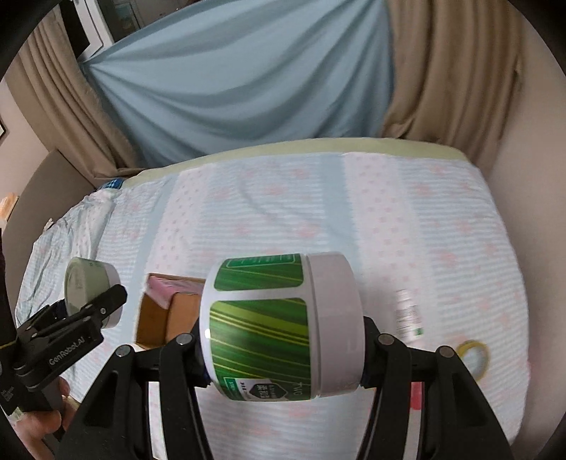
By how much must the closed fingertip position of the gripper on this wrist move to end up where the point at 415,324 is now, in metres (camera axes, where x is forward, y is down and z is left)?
(0.189, 0.122, -0.245)

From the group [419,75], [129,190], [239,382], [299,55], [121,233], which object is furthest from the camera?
[129,190]

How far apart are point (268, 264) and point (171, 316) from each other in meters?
0.501

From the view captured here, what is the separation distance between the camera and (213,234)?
0.557 m

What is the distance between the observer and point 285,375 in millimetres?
67

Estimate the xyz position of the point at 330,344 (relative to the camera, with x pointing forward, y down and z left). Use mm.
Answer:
(67, 37, -17)

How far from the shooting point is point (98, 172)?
0.751 meters

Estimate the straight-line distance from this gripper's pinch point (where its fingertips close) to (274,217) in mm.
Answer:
420

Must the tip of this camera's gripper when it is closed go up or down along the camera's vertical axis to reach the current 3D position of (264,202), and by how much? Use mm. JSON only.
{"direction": "up", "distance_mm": 128}

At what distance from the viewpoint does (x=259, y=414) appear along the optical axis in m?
0.323

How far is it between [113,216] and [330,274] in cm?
99.0

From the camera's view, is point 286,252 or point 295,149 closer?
point 286,252

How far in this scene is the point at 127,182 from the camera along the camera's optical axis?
2.689 feet

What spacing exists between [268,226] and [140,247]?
1.430 ft

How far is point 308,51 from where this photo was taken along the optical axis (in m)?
0.535

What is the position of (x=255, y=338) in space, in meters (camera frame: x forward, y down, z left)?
(0.068, 0.034, 0.008)

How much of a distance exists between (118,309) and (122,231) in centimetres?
68.5

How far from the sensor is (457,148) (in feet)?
1.850

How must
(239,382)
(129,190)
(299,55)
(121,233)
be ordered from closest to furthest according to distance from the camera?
(239,382) < (299,55) < (121,233) < (129,190)

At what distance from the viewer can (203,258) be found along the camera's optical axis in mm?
528

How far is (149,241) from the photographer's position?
1.976 feet

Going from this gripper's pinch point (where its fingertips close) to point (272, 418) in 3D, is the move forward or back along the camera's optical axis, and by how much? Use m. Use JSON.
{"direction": "forward", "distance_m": 0.186}

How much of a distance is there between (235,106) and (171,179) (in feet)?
1.248

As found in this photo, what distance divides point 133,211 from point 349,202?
76.3 centimetres

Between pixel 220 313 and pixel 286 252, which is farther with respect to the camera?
pixel 286 252

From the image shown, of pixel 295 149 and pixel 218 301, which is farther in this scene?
pixel 295 149

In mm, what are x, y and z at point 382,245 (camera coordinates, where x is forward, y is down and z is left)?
(443, 18, -224)
